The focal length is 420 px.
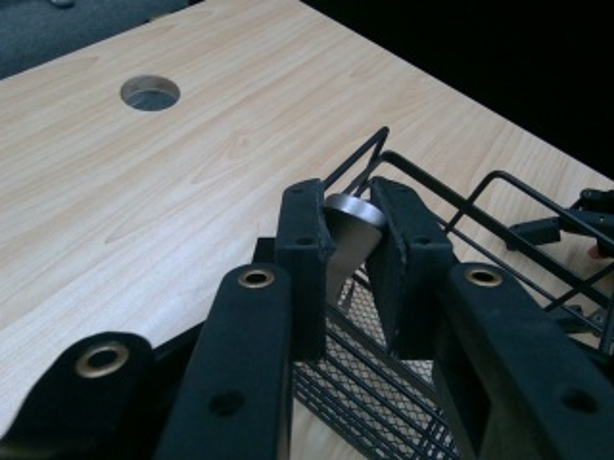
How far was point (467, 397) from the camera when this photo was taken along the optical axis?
73mm

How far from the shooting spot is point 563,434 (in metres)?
0.045

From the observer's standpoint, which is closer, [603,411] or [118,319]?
[603,411]

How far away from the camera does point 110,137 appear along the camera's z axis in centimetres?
33.2

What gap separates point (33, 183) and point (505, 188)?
38.4 cm

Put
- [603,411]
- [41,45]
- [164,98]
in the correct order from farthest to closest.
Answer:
[41,45] > [164,98] > [603,411]

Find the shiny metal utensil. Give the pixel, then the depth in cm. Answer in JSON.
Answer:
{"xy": [348, 230], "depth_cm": 10.0}

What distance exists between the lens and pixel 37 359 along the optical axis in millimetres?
231

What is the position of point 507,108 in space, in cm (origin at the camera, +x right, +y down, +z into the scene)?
(44.8, -27.2, 91.2)

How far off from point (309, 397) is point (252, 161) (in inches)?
7.49

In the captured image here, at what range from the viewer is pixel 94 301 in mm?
254

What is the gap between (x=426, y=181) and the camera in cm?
17.9

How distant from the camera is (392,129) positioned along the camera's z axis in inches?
15.68

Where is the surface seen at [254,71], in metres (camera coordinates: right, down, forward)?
(-0.052, -0.156, 0.411)

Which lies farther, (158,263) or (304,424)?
(158,263)

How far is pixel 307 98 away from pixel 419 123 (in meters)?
0.113

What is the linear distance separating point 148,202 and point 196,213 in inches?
1.38

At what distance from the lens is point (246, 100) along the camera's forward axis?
38.5 centimetres
